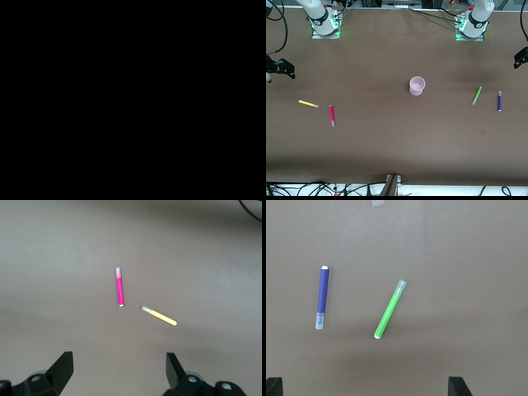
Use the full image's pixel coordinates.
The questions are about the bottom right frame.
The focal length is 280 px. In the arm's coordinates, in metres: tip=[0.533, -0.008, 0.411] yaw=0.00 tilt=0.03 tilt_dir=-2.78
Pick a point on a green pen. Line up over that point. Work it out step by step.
Green pen: pixel (390, 310)
Spot straight below the gripper: (384, 288)
Error right in the picture ~ 0.011 m
Error up in the picture ~ -0.046 m
Picture right, in the arm's axes = (cos(yaw), sin(yaw)) = (cos(0.00), sin(0.00)) = (1.000, 0.000)
Picture up, in the arm's axes = (-sin(yaw), cos(yaw)) = (0.000, 1.000)
Move = error right * picture right + error up * picture up = 0.011 * (1.000, 0.000) + (-0.046) * (0.000, 1.000) = (0.011, -0.046) m
Target = tip + move = (0.533, -0.008) + (0.011, -0.046) = (0.544, -0.054) m
Distance to move = sqrt(0.011**2 + (-0.046)**2) = 0.047 m
Lined up to begin with (within 0.02 m)? 0.047 >= 0.02, so no
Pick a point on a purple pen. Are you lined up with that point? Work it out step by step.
Purple pen: pixel (322, 298)
Spot straight below the gripper: (384, 288)
Error right in the picture ~ -0.128 m
Error up in the picture ~ -0.018 m
Picture right, in the arm's axes = (cos(yaw), sin(yaw)) = (cos(0.00), sin(0.00)) = (1.000, 0.000)
Picture up, in the arm's axes = (-sin(yaw), cos(yaw)) = (0.000, 1.000)
Move = error right * picture right + error up * picture up = -0.128 * (1.000, 0.000) + (-0.018) * (0.000, 1.000) = (-0.128, -0.018) m
Target = tip + move = (0.533, -0.008) + (-0.128, -0.018) = (0.405, -0.026) m
Distance to move = sqrt((-0.128)**2 + (-0.018)**2) = 0.129 m
Lined up (within 0.02 m)? 0.129 >= 0.02, so no
